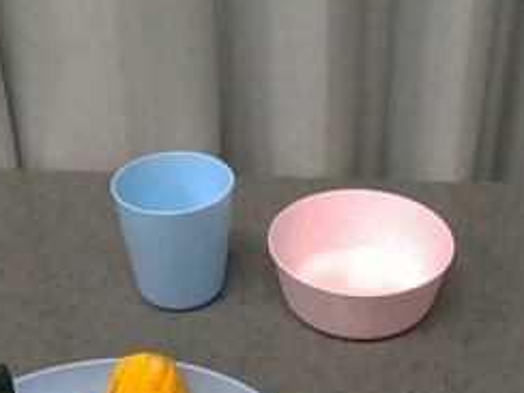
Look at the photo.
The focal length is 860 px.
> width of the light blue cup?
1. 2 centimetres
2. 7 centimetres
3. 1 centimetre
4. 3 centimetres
2.
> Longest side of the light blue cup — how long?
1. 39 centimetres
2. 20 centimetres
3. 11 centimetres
3.
